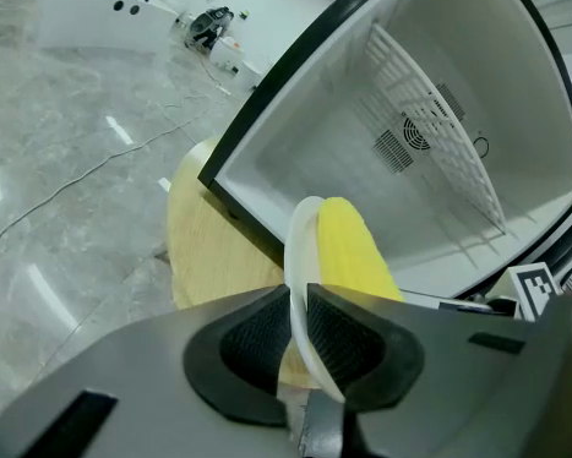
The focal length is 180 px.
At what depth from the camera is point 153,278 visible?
2.408ft

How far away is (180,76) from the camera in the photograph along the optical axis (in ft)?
5.150

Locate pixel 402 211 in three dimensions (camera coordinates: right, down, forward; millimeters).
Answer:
(267, -34, 380)

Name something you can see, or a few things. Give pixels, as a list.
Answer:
- corn [354,249]

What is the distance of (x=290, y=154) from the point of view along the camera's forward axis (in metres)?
0.382

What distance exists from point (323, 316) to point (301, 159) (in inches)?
13.59

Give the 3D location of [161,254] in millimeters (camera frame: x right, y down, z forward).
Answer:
(-537, 123, 731)

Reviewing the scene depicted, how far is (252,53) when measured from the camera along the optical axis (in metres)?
2.370

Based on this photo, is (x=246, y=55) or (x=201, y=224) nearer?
(x=201, y=224)

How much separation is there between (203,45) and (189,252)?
4041 millimetres

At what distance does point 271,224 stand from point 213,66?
3.699m

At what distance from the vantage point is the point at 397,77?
0.173 metres

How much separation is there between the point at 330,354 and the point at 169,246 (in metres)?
0.189

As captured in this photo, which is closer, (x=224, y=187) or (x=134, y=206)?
(x=224, y=187)

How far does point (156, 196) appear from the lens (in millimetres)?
904

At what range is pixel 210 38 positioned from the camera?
82.65 inches

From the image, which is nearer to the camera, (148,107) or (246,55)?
(148,107)

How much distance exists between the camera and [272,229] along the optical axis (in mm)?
247
